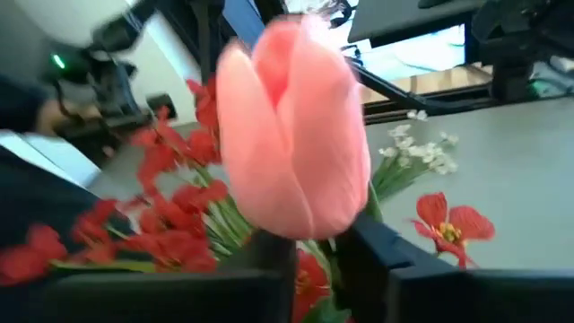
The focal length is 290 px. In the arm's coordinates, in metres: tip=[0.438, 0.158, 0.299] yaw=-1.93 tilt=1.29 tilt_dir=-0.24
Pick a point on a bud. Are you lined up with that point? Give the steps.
Bud: at (291, 144)
Spot straight below the gripper: (320, 210)
Error right in the picture ~ 0.005 m, ignoring height (the point only appears left of the landing spot because of the viewpoint)
Error up in the picture ~ -0.013 m, ignoring height (the point only appears above the landing spot because of the viewpoint)
Picture right, in the arm's axes = (cos(yaw), sin(yaw)) = (cos(-1.93), sin(-1.93)) = (-0.352, -0.936)
Picture up, in the arm's axes = (-sin(yaw), cos(yaw)) = (0.936, -0.352)
Move = error right * picture right + error up * picture up = 0.005 * (-0.352, -0.936) + (-0.013) * (0.936, -0.352) = (-0.014, 0.000) m
Goal = tip + move = (0.438, 0.158) + (-0.014, 0.000) = (0.424, 0.158) m
Distance to move = sqrt((-0.014)**2 + 0.000**2) = 0.014 m
Lined up (within 0.02 m)? 0.014 < 0.02, so yes
